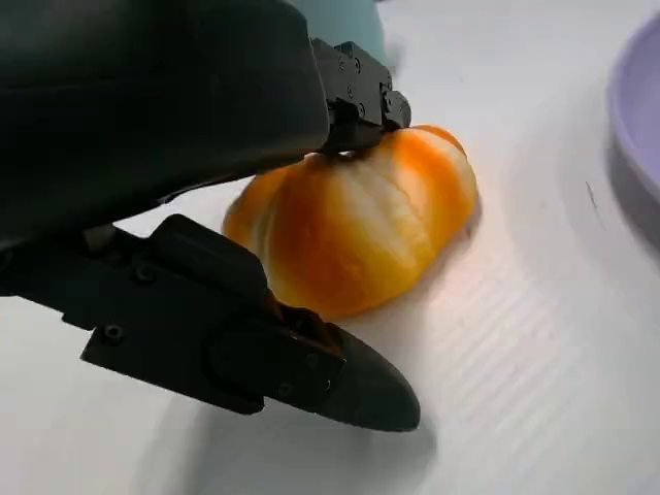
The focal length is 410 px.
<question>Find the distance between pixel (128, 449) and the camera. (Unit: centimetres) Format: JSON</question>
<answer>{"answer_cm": 17.2}</answer>
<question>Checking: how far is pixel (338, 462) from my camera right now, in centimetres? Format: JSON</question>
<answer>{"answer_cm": 13.1}</answer>
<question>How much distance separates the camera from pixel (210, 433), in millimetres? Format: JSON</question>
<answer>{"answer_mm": 159}</answer>
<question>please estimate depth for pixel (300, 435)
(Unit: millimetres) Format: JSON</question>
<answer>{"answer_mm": 142}</answer>
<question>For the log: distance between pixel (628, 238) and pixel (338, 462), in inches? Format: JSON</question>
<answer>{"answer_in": 4.8}</answer>
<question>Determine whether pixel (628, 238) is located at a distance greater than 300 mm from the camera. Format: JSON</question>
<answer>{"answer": false}</answer>
